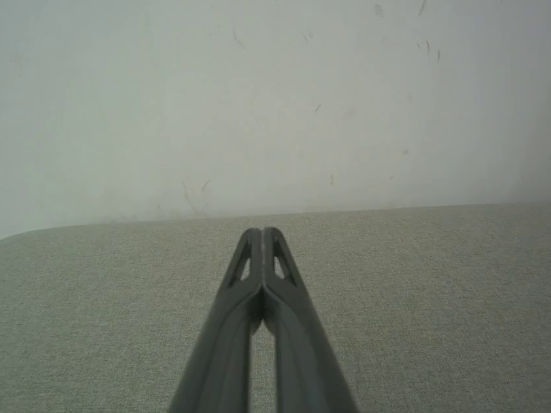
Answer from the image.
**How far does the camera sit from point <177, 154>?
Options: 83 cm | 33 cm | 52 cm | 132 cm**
52 cm

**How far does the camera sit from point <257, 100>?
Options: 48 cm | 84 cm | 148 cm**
48 cm

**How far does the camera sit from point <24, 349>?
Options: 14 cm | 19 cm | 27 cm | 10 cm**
27 cm

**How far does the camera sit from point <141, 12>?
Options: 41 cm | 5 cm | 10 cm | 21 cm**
41 cm

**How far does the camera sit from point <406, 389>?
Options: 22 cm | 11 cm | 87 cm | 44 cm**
22 cm

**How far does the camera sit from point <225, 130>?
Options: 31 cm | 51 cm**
51 cm

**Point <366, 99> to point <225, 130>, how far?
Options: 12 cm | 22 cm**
22 cm

